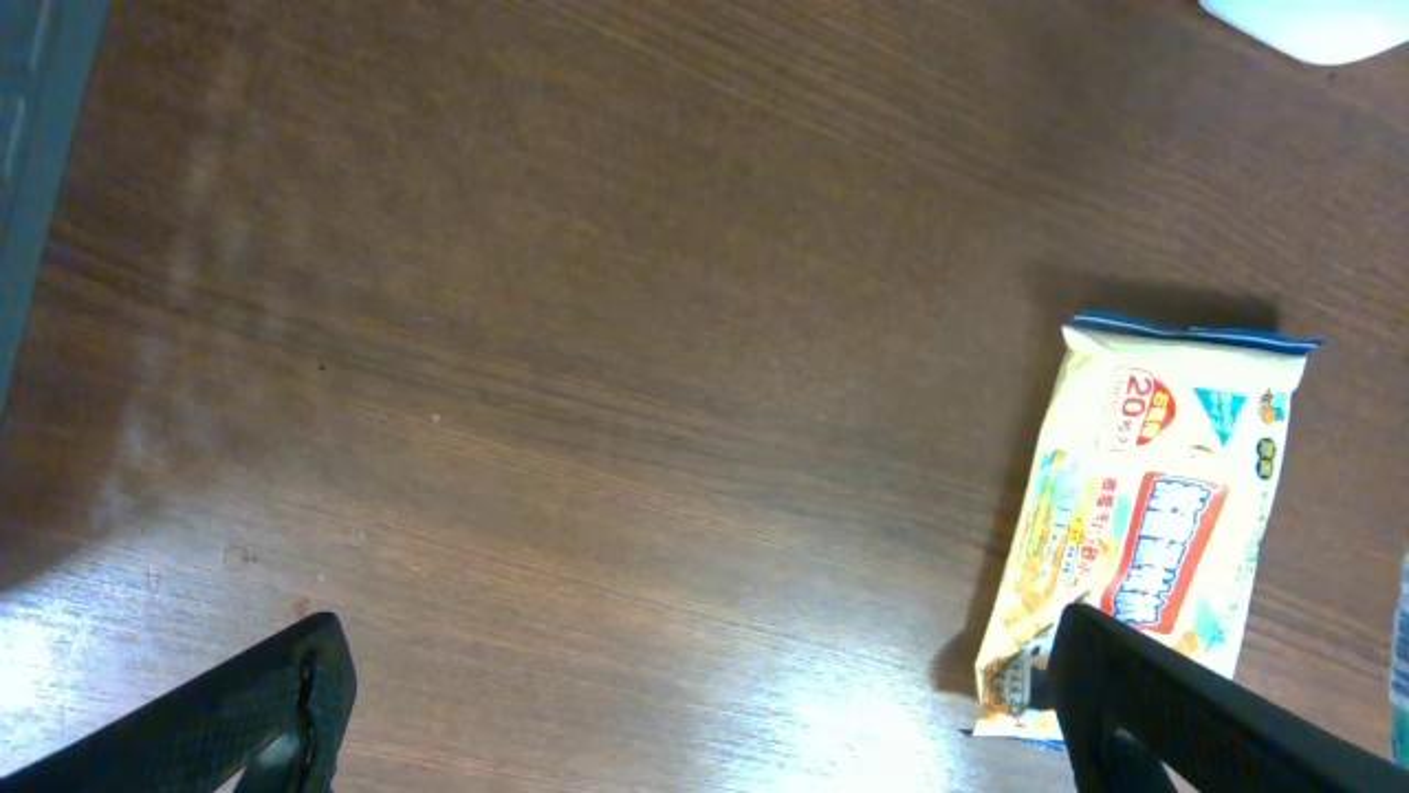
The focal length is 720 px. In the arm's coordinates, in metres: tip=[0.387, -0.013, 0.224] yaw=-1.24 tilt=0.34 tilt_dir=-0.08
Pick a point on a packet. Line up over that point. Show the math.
Packet: at (1161, 441)
Where the gripper would land: (633, 395)
Gap right in the picture ≈ 0.241 m
Gap up in the picture ≈ -0.019 m
Picture right, in the arm's axes = (cos(yaw), sin(yaw)) = (cos(-1.24), sin(-1.24)) = (0.325, -0.946)
Picture up, in the arm's axes = (-sin(yaw), cos(yaw)) = (0.946, 0.325)
Move = gap right * picture right + gap up * picture up = 0.241 * (0.325, -0.946) + (-0.019) * (0.946, 0.325) = (0.060, -0.234) m
Goal = tip + move = (0.387, -0.013) + (0.060, -0.234) = (0.447, -0.247) m
Distance to move = sqrt(0.060^2 + (-0.234)^2) = 0.242 m
Lined up already (within 0.02 m)? 0.242 >= 0.02, so no
